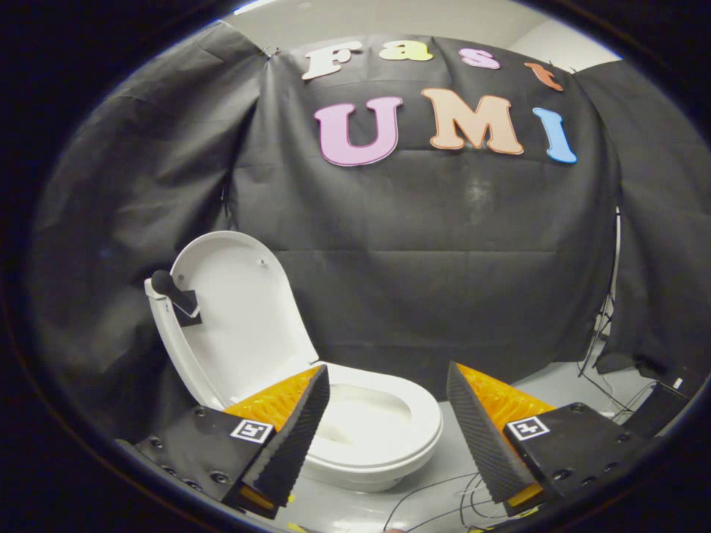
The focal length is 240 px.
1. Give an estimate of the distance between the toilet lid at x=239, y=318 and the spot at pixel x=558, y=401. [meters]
1.097 meters or so.
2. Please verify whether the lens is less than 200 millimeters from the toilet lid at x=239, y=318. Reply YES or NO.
NO
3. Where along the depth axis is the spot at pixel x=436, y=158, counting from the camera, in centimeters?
The spot at pixel x=436, y=158 sits about 65.8 centimeters away.
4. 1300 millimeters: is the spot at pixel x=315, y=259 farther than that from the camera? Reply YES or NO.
NO
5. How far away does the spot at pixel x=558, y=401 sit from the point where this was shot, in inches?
Roughly 20.4 inches from the viewpoint.
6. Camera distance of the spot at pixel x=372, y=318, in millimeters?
Maybe 779 millimeters.
